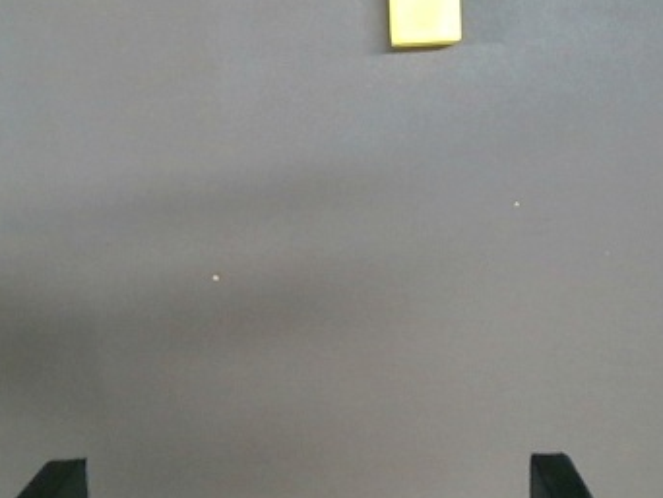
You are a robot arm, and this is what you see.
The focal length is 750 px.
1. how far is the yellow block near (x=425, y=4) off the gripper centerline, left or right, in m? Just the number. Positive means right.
0.059
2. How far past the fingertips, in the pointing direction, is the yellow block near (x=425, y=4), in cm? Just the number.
36.9
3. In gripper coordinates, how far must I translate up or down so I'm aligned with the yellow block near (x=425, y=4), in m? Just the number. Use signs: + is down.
-0.150
